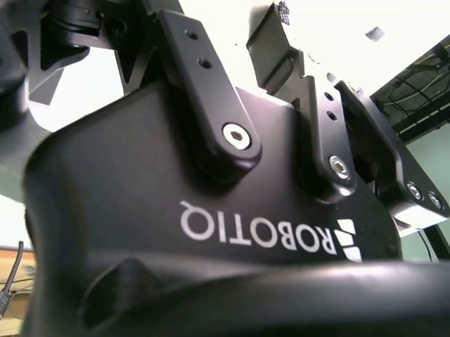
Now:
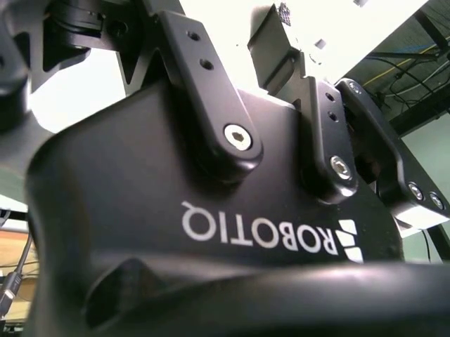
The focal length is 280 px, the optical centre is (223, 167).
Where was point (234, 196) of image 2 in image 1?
moved
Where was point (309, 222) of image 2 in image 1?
on the gripper
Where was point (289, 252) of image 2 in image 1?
on the gripper
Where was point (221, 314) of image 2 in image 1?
on the gripper
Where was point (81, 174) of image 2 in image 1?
on the gripper
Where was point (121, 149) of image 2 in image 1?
on the gripper
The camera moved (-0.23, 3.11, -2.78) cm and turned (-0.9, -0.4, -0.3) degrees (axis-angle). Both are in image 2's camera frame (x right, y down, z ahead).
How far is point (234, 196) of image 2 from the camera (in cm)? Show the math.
In image 1: it moved, so can't triangulate
Estimated depth ≈ 7.3 cm
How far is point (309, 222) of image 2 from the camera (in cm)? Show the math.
In image 1: it moves with the camera, so can't triangulate
Estimated depth ≈ 8.0 cm
